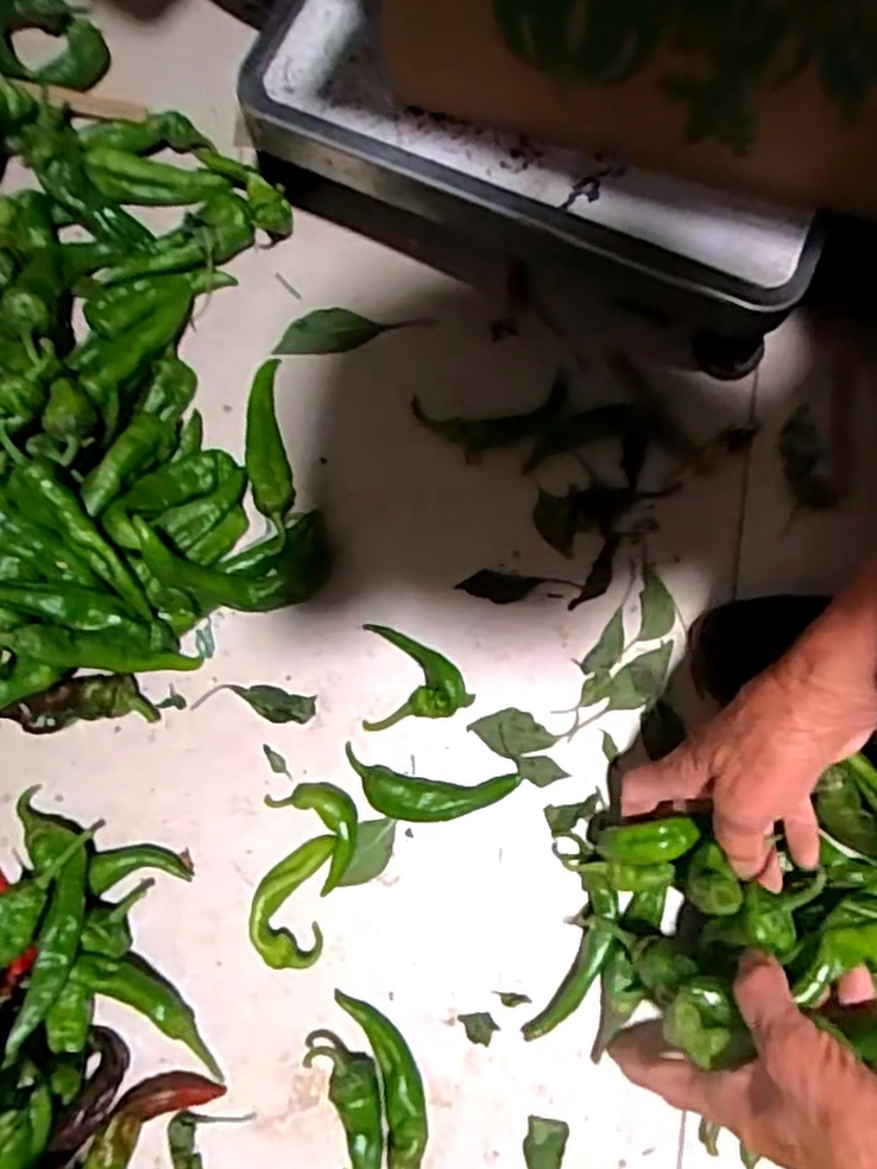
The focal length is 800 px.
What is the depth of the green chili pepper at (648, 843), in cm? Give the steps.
Opposite edges: (596, 850), (700, 835)
True size ≈ 5.5 cm
Size in pixels = √((700 − 596)² + (850 − 835)²) = 105 px
Distance = focal length × true size / size in pixels = 800 × 5.5 / 105 = 41.9 cm
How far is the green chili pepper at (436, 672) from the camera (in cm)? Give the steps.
Opposite edges: (363, 627), (471, 704)
True size ≈ 7.8 cm
Size in pixels = √((471 − 363)² + (704 − 627)²) = 133 px
Distance = focal length × true size / size in pixels = 800 × 7.8 / 133 = 46.9 cm
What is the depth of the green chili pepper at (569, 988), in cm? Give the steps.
Opposite edges: (606, 921), (531, 1041)
True size ≈ 7.7 cm
Size in pixels = √((606 − 531)² + (1041 − 921)²) = 142 px
Distance = focal length × true size / size in pixels = 800 × 7.7 / 142 = 43.4 cm
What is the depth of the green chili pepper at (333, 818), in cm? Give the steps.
Opposite edges: (270, 800), (326, 893)
True size ≈ 6.2 cm
Size in pixels = √((326 − 270)² + (893 − 800)²) = 109 px
Distance = focal length × true size / size in pixels = 800 × 6.2 / 109 = 45.5 cm
